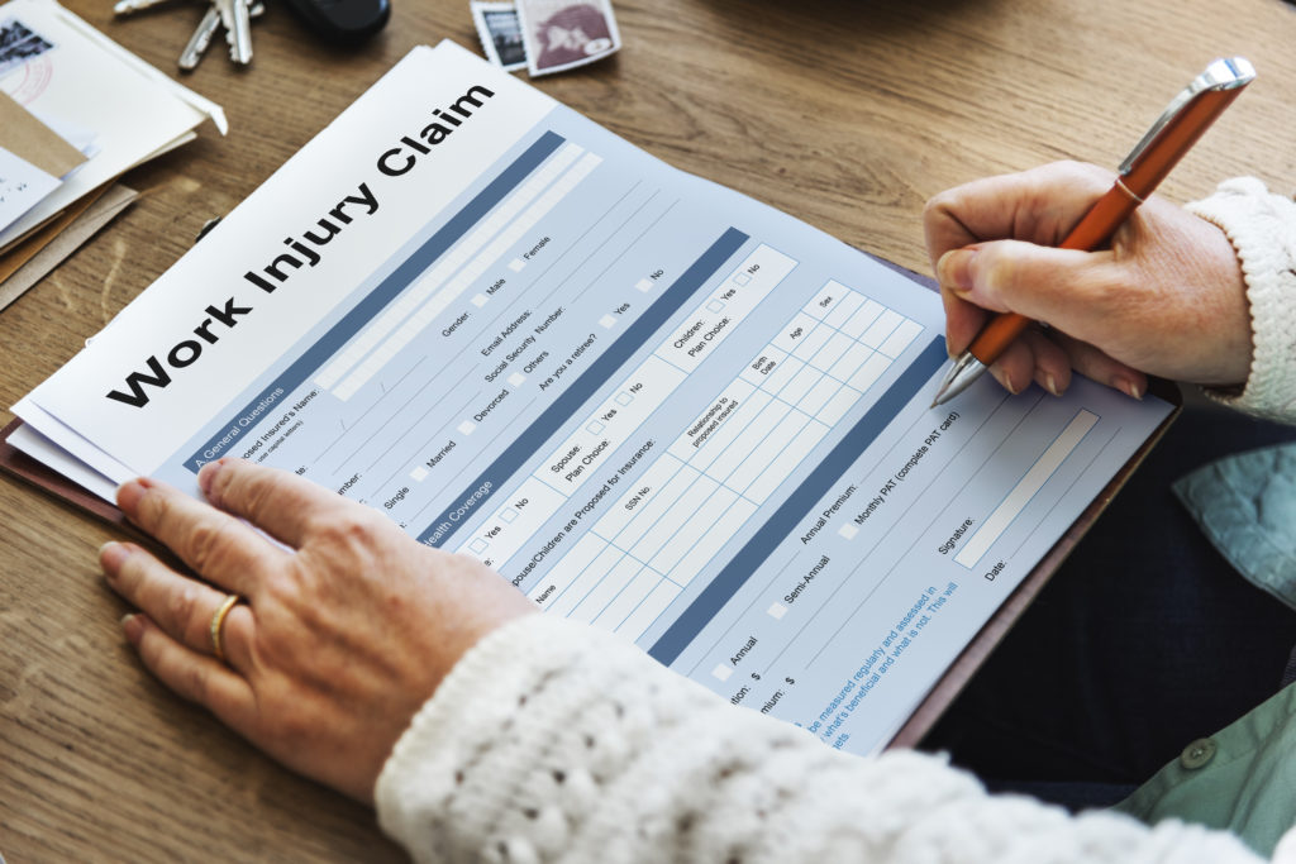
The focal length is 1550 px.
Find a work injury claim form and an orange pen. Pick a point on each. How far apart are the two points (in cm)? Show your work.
Work injury claim form: at (601, 400), depth ≈ 46.4 cm
Orange pen: at (1119, 197), depth ≈ 44.6 cm
Difference across the image ≈ 16.0 cm
Depth difference = 46.4 - 44.6 = 1.8 cm
Total distance = √(difference across the image² + depth difference²) = √(16.0² + 1.8²) = 16.1 cm
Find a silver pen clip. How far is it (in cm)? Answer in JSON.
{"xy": [1199, 86], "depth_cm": 41.5}
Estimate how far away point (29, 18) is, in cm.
52.8
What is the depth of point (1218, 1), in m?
0.54
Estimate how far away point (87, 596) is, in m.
0.44
